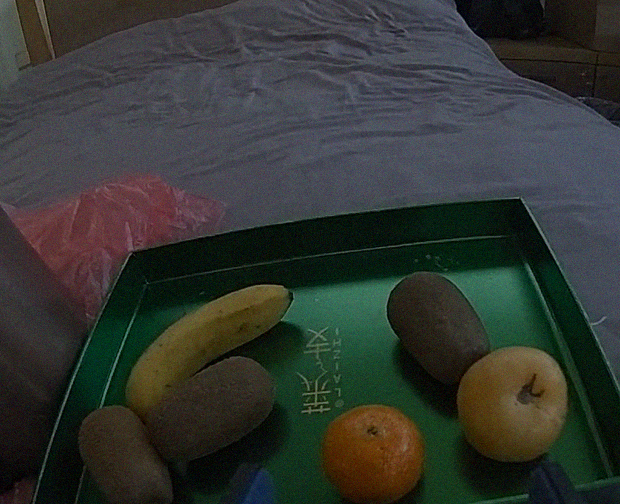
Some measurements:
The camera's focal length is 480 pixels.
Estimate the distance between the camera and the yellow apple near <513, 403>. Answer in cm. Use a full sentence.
The distance between the camera and the yellow apple near <513, 403> comes out to 18.0 cm.
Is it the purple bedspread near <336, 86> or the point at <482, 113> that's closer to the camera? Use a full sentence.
Of the purple bedspread near <336, 86> and the point at <482, 113>, the one in front from the camera's view is the point at <482, 113>.
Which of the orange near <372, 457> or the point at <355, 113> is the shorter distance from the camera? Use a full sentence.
Between the orange near <372, 457> and the point at <355, 113>, the one more in the foreground is the orange near <372, 457>.
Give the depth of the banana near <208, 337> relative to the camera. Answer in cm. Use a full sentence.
In camera coordinates, the banana near <208, 337> has a depth of 27.5 cm.
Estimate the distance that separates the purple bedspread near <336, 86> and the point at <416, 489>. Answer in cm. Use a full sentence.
Between the purple bedspread near <336, 86> and the point at <416, 489>, the distance is 63.2 cm.
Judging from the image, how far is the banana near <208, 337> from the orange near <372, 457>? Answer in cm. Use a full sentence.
The vector from the banana near <208, 337> to the orange near <372, 457> has a length of 13.2 cm.
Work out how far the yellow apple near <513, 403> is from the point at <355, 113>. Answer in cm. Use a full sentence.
The distance separating the yellow apple near <513, 403> and the point at <355, 113> is roughly 48.6 cm.
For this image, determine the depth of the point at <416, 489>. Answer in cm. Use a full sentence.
From the lens, the point at <416, 489> is about 19.0 cm away.
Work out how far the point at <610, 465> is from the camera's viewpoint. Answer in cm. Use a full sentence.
Seen from the camera, the point at <610, 465> lies at a depth of 17.4 cm.
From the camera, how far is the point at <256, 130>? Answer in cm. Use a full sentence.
The estimated depth of the point at <256, 130> from the camera is 59.9 cm.
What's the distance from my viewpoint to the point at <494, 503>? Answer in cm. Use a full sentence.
Relative to the camera, the point at <494, 503> sits at a depth of 15.3 cm.
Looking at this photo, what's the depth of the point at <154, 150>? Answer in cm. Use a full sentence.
The estimated depth of the point at <154, 150> from the camera is 62.3 cm.
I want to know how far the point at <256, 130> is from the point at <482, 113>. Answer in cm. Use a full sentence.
The 3D distance between the point at <256, 130> and the point at <482, 113> comes to 28.5 cm.
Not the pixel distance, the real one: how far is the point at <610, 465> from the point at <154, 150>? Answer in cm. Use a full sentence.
A string stretched from the point at <610, 465> to the point at <154, 150> would measure 62.2 cm.
